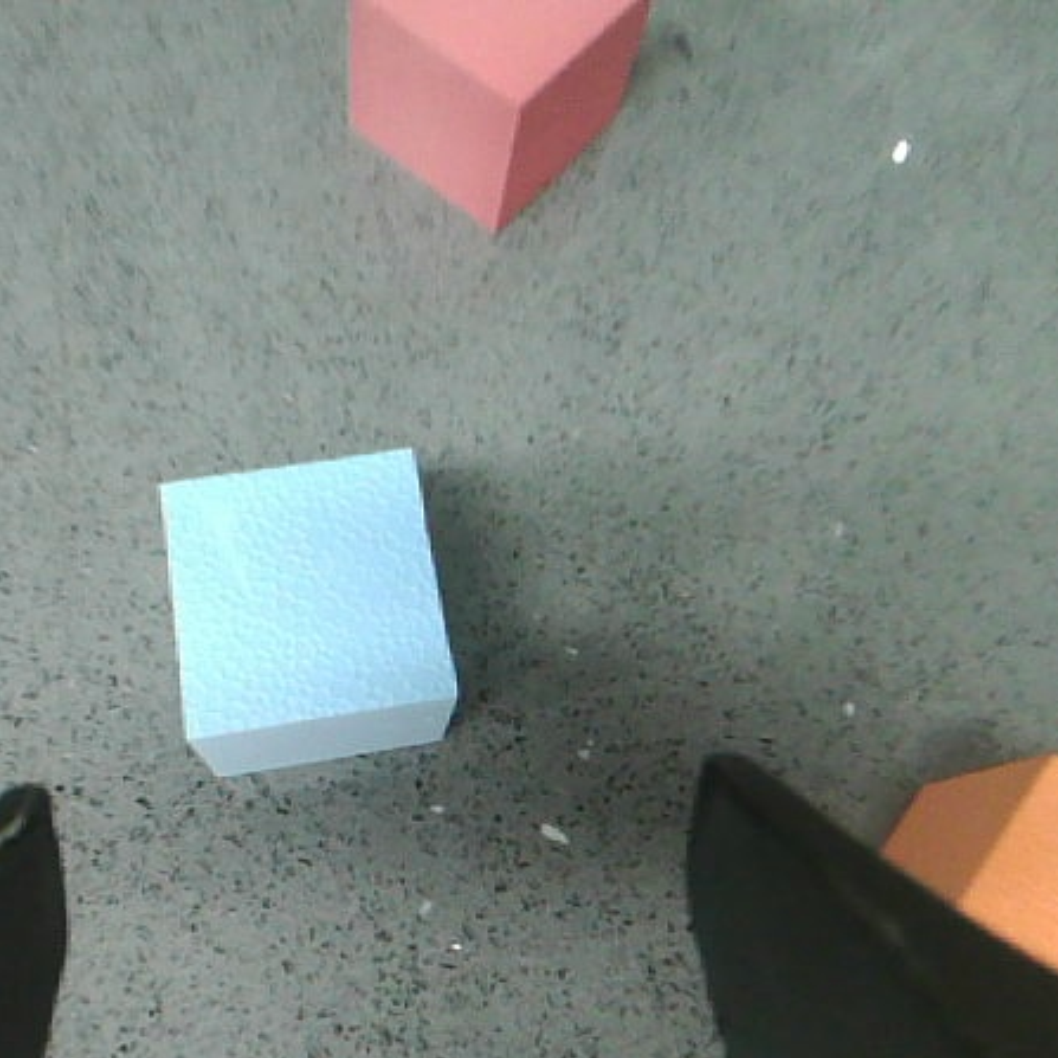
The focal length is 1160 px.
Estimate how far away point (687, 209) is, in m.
0.365
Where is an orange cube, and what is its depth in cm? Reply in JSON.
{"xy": [1014, 874], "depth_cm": 23.9}
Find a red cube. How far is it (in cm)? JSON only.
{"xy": [491, 91], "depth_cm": 31.0}
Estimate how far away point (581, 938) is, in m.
0.295
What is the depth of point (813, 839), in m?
0.095
